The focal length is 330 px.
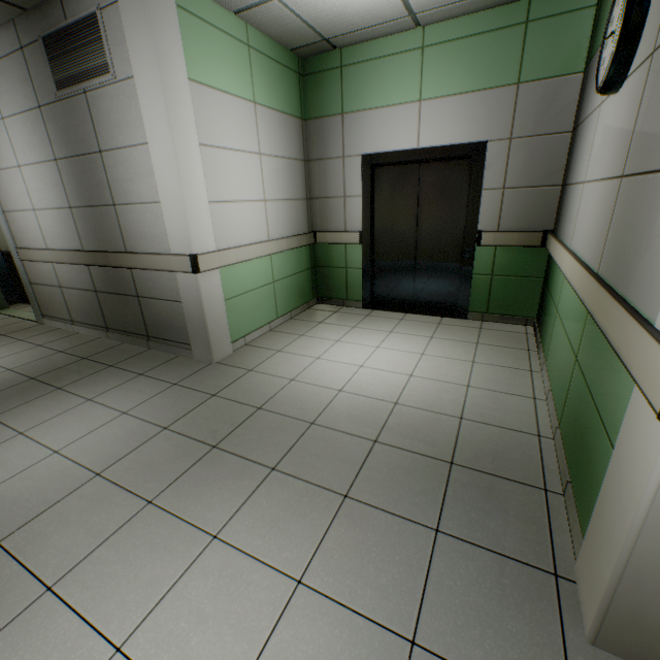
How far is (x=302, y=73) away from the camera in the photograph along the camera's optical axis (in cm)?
432

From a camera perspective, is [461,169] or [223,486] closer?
[223,486]

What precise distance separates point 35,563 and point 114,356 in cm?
261

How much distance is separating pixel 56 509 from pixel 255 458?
1113 mm

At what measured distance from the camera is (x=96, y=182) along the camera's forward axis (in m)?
3.41

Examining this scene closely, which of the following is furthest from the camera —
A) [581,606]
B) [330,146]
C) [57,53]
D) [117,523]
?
[330,146]

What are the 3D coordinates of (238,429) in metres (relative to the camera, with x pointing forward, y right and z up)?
(2.47, -0.68, -0.74)

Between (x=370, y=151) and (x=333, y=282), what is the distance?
187 cm

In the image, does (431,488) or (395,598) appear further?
(431,488)

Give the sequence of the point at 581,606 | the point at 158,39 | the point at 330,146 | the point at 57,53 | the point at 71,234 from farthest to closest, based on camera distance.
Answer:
the point at 330,146
the point at 71,234
the point at 57,53
the point at 158,39
the point at 581,606

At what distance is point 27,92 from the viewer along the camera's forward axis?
11.2 ft

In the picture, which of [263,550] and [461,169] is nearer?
[263,550]

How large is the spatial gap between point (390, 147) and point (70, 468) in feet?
14.8

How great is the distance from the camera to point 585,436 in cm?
164

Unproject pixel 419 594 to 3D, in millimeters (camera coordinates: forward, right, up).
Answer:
(1390, 376, -1114)

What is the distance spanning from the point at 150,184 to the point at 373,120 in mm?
2777

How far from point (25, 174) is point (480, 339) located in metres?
5.72

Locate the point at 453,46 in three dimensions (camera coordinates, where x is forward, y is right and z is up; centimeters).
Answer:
(355, 133, 305)

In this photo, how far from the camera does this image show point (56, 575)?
1.52 metres

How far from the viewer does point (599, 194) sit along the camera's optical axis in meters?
2.00

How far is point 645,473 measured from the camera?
977 mm

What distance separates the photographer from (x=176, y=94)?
2758 mm

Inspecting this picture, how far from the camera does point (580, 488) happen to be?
161 cm
